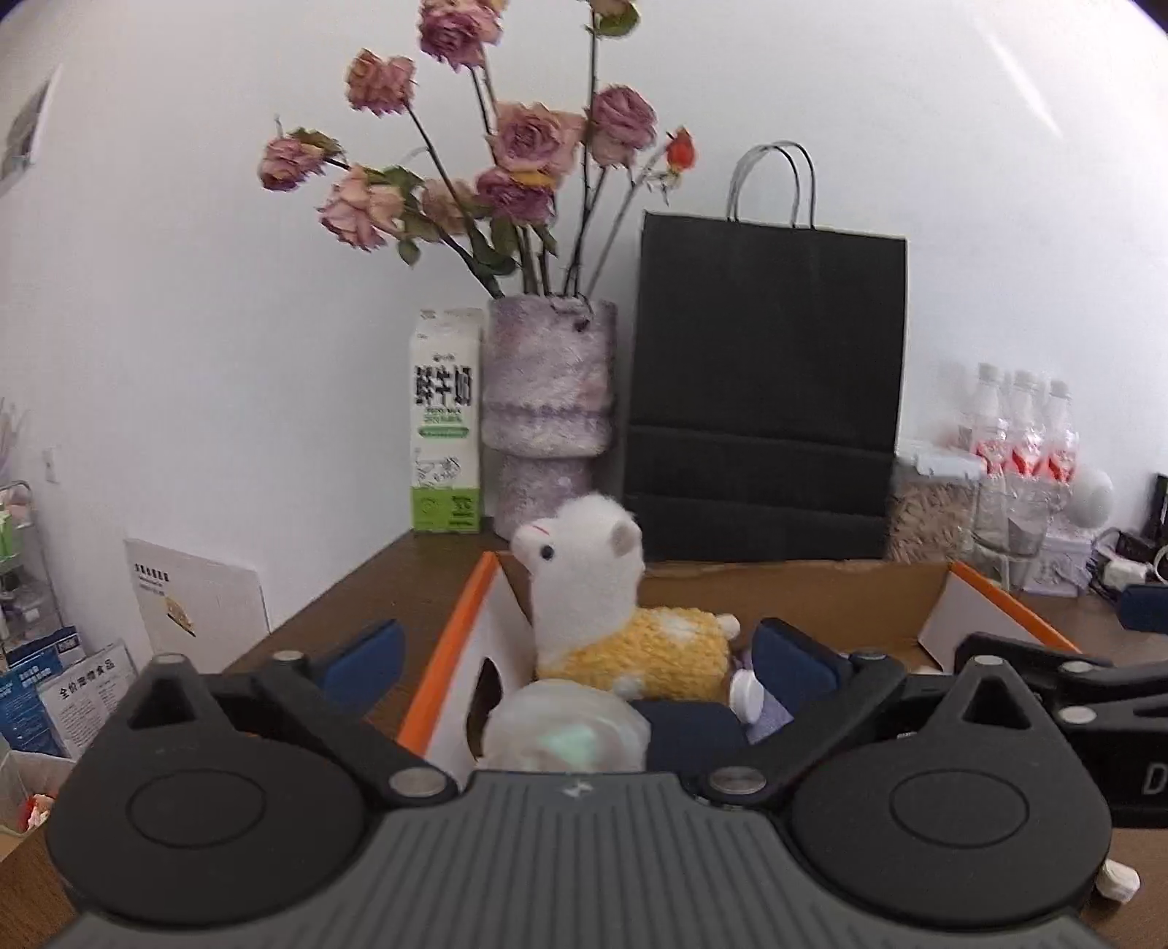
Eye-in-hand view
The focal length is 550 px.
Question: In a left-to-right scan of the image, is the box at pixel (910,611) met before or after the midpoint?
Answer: After

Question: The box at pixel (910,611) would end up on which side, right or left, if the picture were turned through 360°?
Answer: Right

